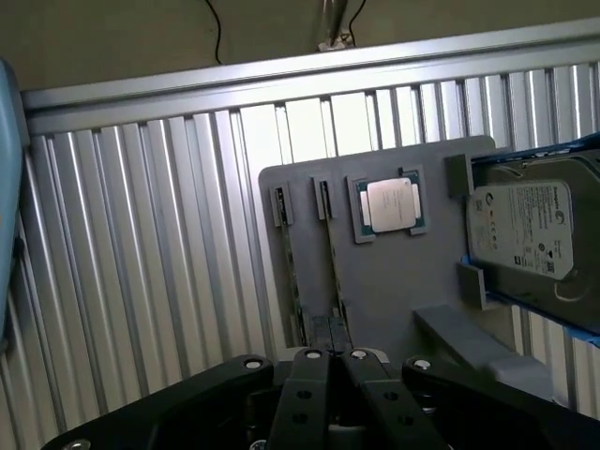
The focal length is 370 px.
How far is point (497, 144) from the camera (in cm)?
32.7
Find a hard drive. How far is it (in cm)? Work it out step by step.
Position in the image: (534, 203)
Endpoints: (533, 151), (533, 309)
Size in the image = 309 - 151 = 158 px
Physical size ≈ 10.6 cm
Distance = focal length * physical size / size in the image = 370 * 10.6 / 158 = 24.8 cm
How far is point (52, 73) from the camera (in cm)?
111.3
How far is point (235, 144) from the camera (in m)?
0.32
